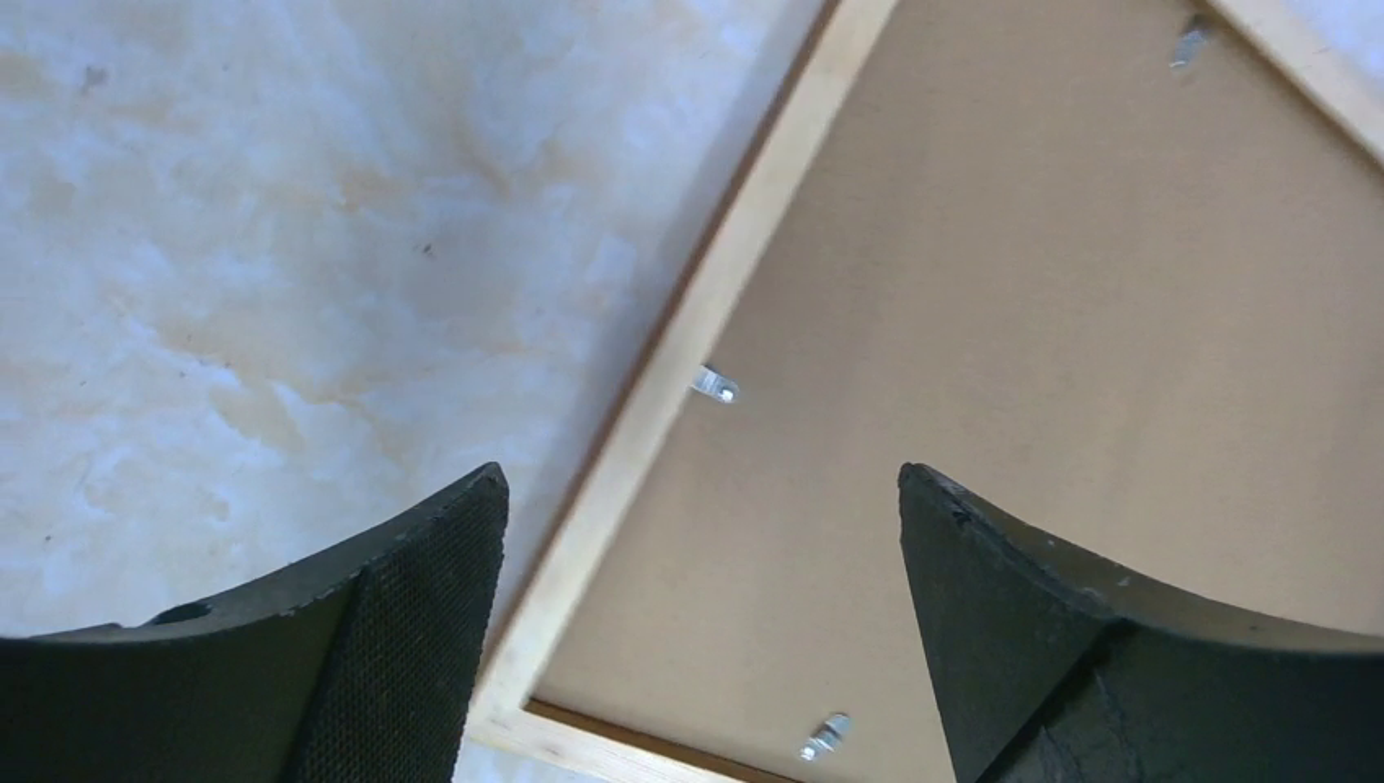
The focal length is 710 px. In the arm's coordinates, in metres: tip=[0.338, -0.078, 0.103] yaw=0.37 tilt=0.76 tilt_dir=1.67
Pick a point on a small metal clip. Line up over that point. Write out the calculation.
Small metal clip: pixel (714, 384)
Spot straight below the gripper: (638, 413)
Offset right in the image ≈ 0.025 m
Offset up in the image ≈ 0.010 m
Image right, in the arm's axes = (cos(yaw), sin(yaw)) = (cos(0.37), sin(0.37)) = (0.932, 0.362)
Image up, in the arm's axes = (-sin(yaw), cos(yaw)) = (-0.362, 0.932)
Move = offset right × image right + offset up × image up = 0.025 × (0.932, 0.362) + 0.010 × (-0.362, 0.932) = (0.020, 0.018) m
Target = tip + move = (0.338, -0.078) + (0.020, 0.018) = (0.358, -0.060) m
Length of the move = √(0.020² + 0.018²) = 0.027 m
Lined up already (within 0.02 m)? 0.027 ≥ 0.02, so no
